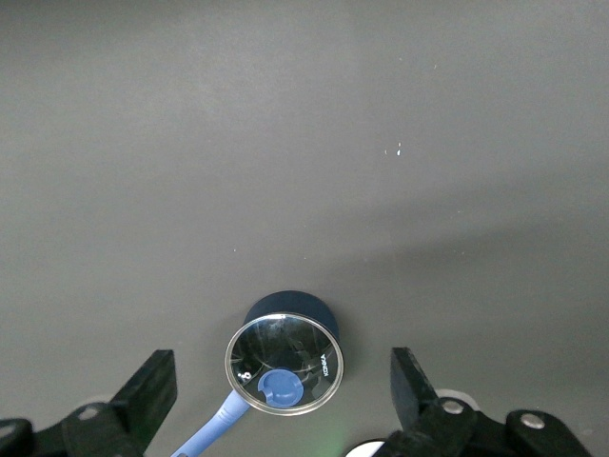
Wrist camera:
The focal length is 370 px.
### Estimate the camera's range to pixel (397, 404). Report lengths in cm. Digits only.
14.1

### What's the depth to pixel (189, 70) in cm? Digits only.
50.3

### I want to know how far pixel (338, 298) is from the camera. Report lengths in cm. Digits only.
58.8

